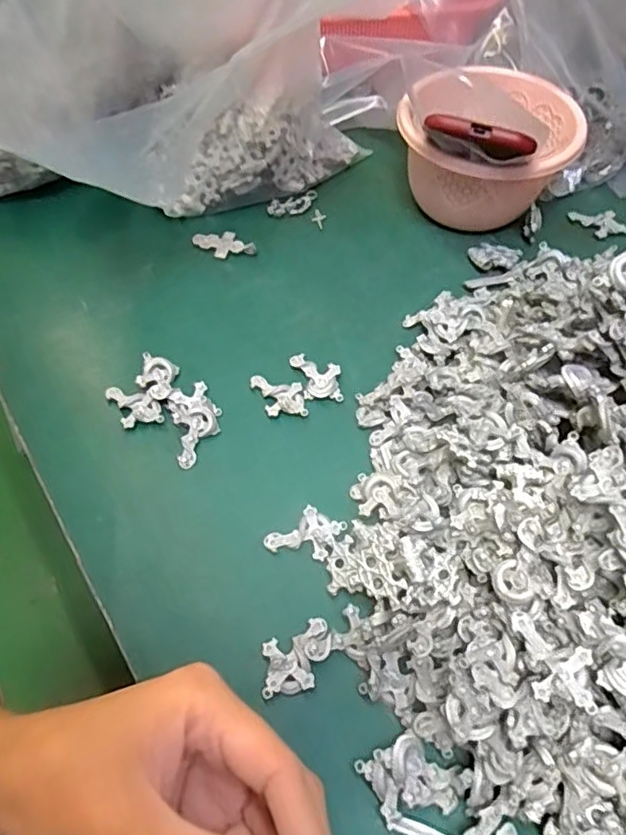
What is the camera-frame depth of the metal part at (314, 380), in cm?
44.2
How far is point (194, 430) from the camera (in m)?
0.41
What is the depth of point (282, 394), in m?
0.43
